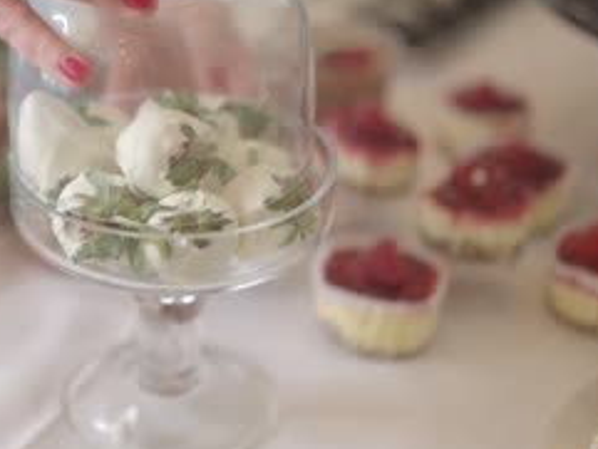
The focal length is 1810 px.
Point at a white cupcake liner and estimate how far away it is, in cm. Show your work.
Position in the image: (380, 313)
Edge pixels: (313, 298), (437, 318)
Span in pixels = sqrt((437 - 313)**2 + (318 - 298)**2) = 126 px
True span ~ 5.9 cm
Depth = focal length * true span / span in pixels = 1810 * 5.9 / 126 = 84.8 cm
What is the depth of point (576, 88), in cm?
109.5
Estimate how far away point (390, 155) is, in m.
0.954
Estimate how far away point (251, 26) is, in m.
0.831
